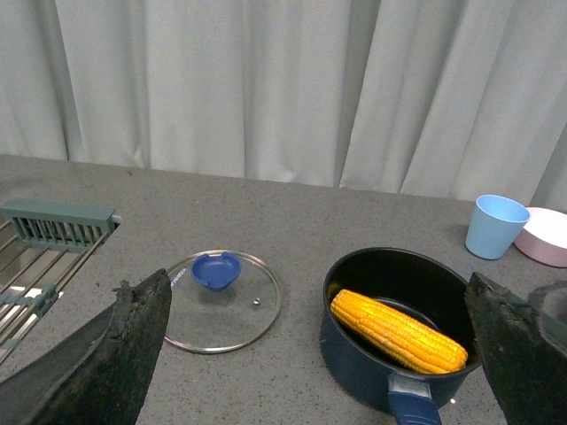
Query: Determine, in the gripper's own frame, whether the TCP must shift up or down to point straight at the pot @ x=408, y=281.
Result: down
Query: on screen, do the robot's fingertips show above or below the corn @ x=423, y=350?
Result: above
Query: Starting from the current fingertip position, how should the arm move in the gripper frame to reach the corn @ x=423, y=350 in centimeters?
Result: 12.4 right / 21.0 down / 14.8 forward
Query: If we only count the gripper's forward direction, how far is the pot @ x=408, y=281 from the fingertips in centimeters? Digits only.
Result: 26.3
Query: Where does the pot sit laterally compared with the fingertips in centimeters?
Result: 14.7 right
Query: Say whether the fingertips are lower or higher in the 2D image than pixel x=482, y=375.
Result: higher
